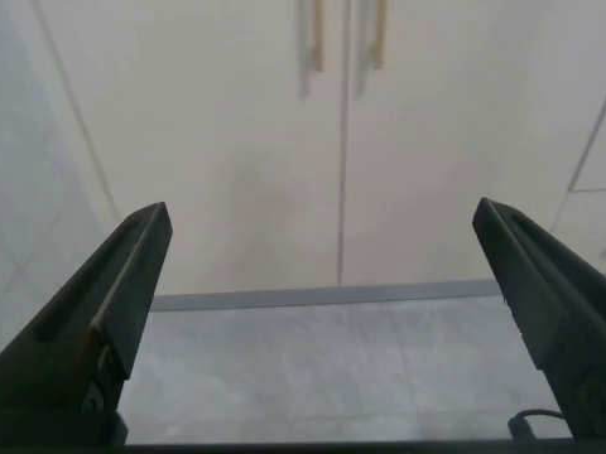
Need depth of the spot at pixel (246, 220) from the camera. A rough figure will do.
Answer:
roughly 76 cm
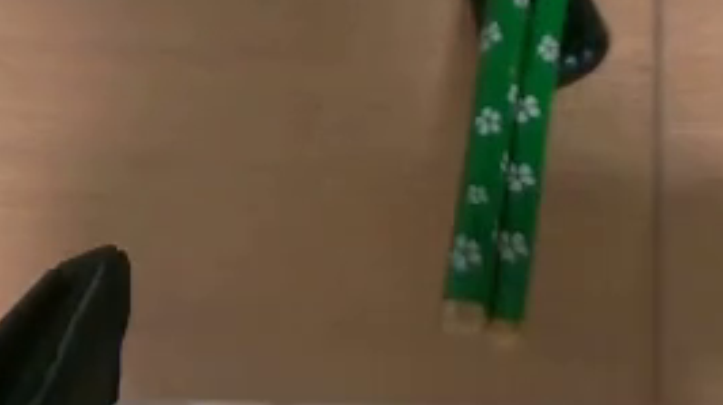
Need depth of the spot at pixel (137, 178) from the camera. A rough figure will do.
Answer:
roughly 20 cm
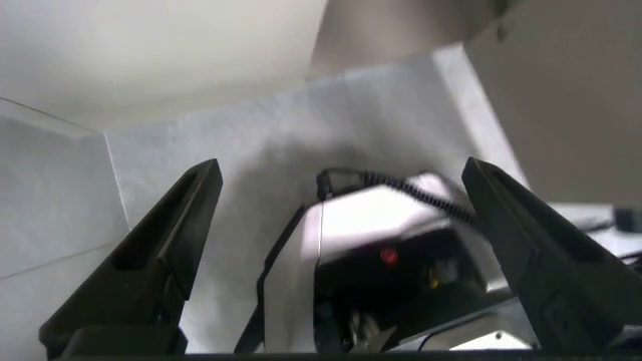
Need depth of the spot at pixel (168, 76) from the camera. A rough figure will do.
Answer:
roughly 44 cm
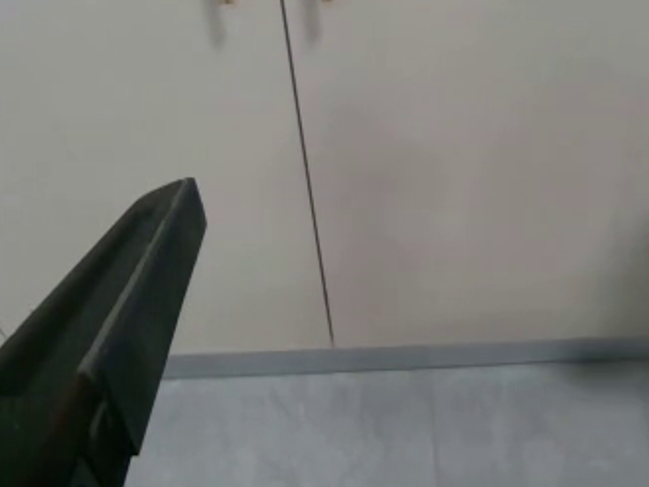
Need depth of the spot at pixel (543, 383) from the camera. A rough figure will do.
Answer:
roughly 89 cm
